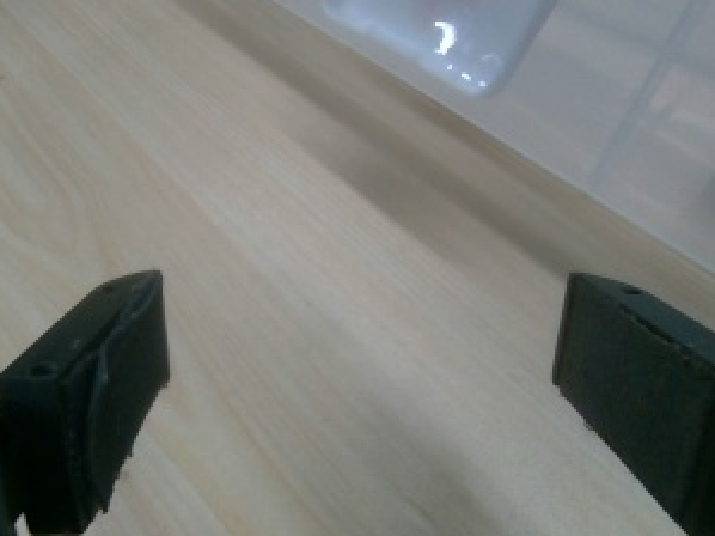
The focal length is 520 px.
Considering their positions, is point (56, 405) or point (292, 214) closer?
point (56, 405)

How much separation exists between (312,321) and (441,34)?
94mm

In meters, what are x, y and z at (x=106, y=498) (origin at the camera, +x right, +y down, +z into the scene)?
(-0.035, 0.032, 0.069)

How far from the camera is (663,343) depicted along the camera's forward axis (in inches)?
3.02

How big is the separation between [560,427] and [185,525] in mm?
106

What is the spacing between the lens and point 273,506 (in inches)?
5.47

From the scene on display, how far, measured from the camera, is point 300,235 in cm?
18.4

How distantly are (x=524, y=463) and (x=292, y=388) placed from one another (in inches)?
2.64

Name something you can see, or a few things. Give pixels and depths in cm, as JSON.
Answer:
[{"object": "box wall", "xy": [644, 120], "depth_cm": 21.0}]

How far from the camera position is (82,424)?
64mm

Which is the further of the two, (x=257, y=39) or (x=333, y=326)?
(x=257, y=39)

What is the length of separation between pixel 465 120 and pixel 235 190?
0.313 ft

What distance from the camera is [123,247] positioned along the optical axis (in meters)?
0.18

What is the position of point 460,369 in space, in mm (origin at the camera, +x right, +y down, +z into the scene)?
(30, 30, 158)

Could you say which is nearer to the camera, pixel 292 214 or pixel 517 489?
pixel 517 489

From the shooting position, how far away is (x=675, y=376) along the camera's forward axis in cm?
7.5

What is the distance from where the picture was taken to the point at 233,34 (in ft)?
0.81

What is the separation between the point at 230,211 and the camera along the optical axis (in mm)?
190
